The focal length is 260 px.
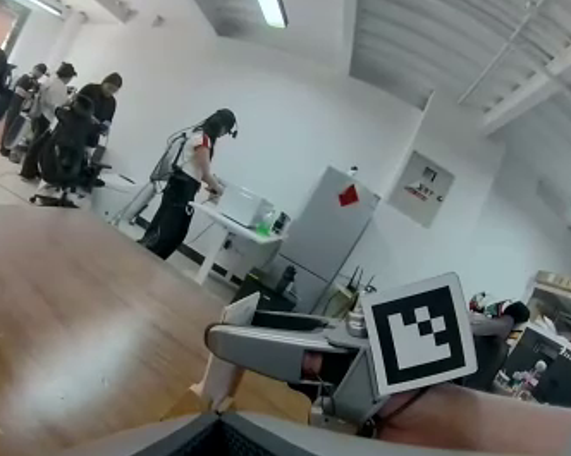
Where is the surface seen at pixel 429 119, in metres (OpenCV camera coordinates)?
(1.498, -1.137, 2.633)

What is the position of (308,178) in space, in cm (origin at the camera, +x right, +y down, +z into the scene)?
(24.7, -52.2, 280.2)

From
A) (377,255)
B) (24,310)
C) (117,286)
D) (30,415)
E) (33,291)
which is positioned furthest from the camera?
(377,255)

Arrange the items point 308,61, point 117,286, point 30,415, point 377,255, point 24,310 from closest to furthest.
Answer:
1. point 30,415
2. point 24,310
3. point 117,286
4. point 377,255
5. point 308,61

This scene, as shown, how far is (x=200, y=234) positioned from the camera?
112.41 inches

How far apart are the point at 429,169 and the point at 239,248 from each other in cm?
213.3

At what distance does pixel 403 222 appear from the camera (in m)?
2.578

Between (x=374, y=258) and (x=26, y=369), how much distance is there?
105.96 inches

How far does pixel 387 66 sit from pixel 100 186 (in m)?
3.301

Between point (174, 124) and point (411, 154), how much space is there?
270.0 cm

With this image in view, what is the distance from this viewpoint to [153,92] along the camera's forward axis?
10.282 ft

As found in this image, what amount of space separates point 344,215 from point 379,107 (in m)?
1.423

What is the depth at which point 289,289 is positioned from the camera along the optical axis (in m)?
1.953

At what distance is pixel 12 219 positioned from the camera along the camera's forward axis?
342 millimetres

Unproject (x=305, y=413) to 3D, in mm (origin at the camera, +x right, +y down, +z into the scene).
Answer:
(41, 269, 327)

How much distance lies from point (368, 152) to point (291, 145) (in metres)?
0.800

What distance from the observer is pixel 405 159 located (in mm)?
2628

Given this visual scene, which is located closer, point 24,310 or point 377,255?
point 24,310

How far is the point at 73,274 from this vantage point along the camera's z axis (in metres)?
0.319

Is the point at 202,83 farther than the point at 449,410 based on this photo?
Yes

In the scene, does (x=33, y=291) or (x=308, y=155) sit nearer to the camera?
(x=33, y=291)

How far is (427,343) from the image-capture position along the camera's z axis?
14.5 cm

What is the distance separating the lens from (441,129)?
261.1 centimetres
